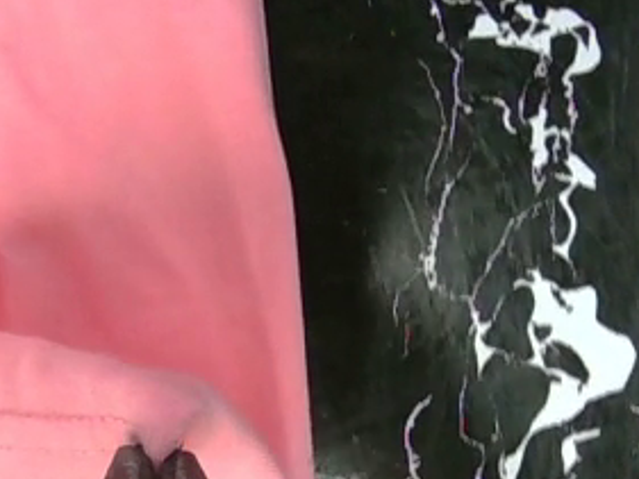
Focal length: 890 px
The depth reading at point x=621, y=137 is 238 mm.
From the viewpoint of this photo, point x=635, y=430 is 250 mm away.
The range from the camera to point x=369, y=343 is 245 mm.
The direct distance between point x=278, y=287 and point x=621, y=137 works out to 92 mm.
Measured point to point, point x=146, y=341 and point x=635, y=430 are 133 mm apart.
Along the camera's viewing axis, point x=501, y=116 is 237 mm out.
